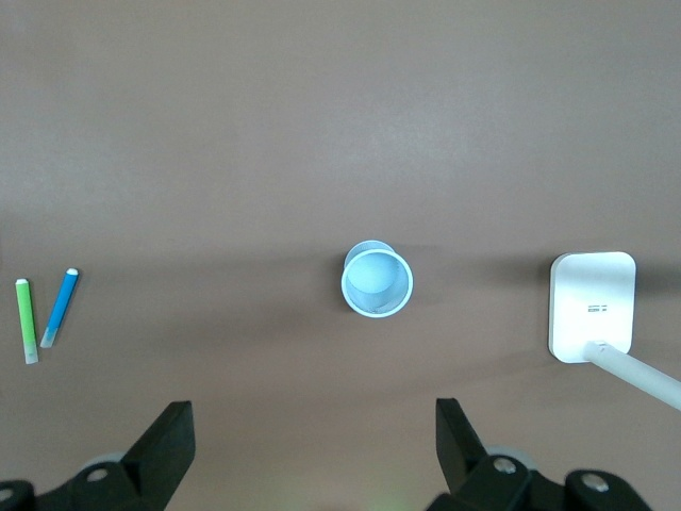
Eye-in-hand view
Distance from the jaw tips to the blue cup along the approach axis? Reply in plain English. 42.8 centimetres in the pointing direction.
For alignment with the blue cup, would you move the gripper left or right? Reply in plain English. Right, I think.
